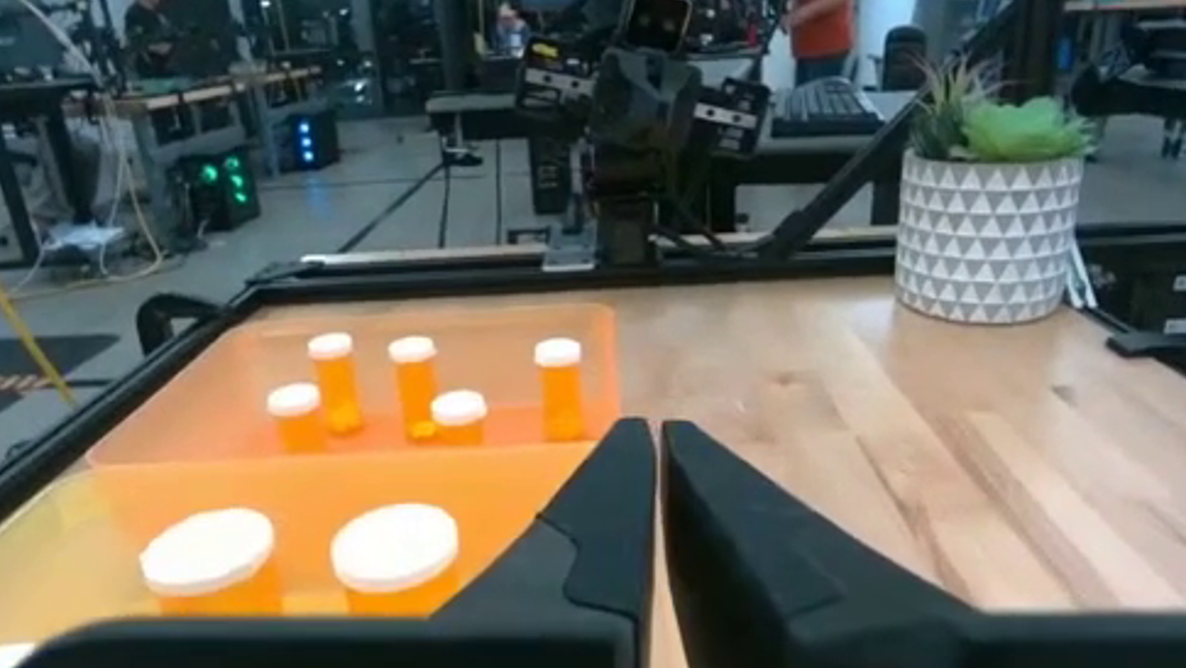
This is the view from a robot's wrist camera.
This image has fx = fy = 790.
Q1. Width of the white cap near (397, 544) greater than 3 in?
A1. no

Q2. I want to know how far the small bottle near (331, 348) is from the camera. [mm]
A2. approximately 489 mm

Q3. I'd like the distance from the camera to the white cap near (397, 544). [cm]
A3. approximately 28 cm

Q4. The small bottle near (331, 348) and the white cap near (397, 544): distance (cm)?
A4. approximately 23 cm

